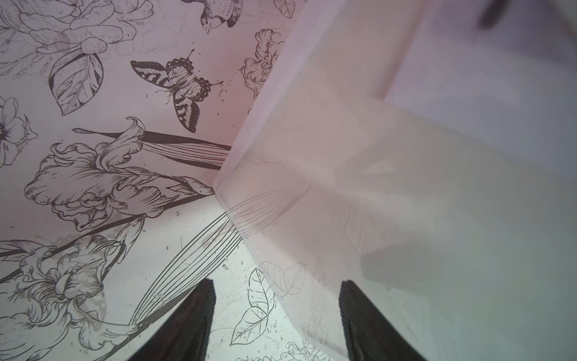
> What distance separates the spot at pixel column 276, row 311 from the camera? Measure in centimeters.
Roughly 20cm.
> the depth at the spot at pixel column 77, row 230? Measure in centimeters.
Roughly 18cm.
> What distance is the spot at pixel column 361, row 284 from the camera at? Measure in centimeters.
Roughly 15cm.
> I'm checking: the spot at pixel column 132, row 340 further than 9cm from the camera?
Yes.
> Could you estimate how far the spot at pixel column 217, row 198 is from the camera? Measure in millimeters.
Roughly 212mm.
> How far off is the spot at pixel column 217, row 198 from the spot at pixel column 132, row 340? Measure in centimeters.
Roughly 13cm.
